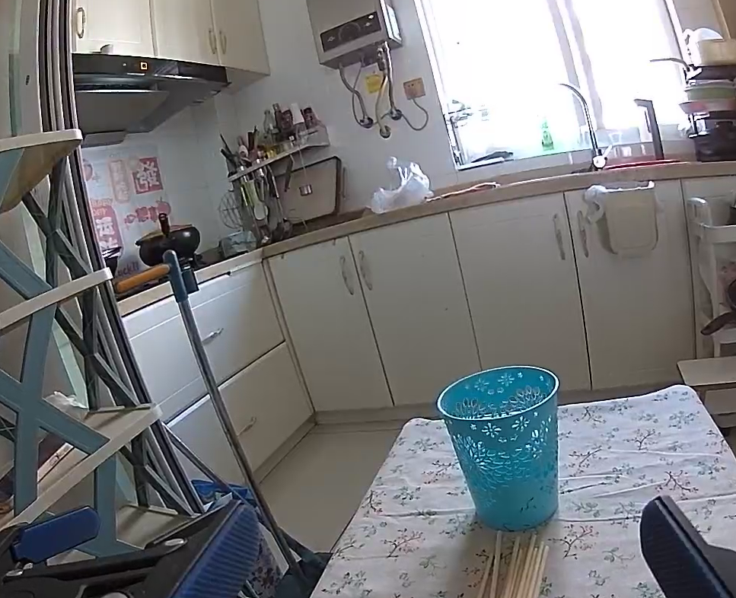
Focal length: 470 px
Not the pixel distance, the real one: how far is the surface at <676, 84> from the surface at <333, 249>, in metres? 1.53 m
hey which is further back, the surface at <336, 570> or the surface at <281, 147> The surface at <281, 147>
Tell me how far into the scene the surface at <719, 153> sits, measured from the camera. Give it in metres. 1.29 m
